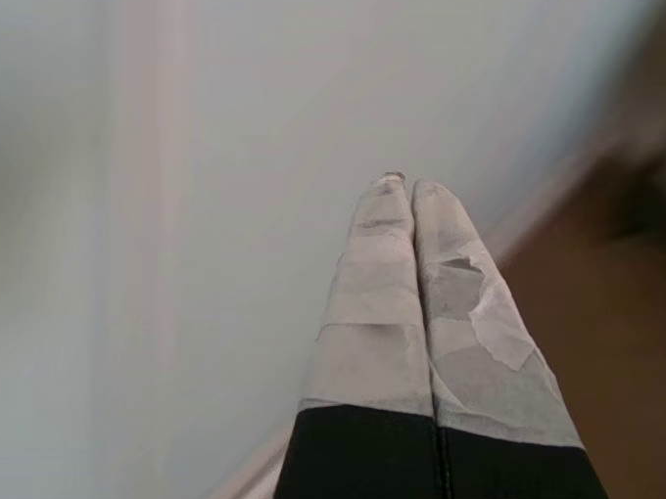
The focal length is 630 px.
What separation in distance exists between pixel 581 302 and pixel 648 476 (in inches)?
15.06

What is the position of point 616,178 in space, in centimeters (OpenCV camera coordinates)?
(75.4, -18.9, 165.3)

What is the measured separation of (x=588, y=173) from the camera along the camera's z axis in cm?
166.8

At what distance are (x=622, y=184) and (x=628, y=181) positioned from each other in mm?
17

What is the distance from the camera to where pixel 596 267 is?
55.96 inches

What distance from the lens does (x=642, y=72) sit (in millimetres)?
1473

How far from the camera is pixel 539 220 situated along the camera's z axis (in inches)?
58.64

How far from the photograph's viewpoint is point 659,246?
153.6cm

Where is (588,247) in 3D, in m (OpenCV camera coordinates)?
(0.598, -0.006, 1.465)

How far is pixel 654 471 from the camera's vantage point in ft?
3.53

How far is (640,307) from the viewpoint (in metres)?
1.37

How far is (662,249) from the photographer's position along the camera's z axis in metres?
1.53

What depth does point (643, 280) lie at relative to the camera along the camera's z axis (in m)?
1.43

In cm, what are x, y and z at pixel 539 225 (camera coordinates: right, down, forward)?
(48.7, -5.7, 147.8)
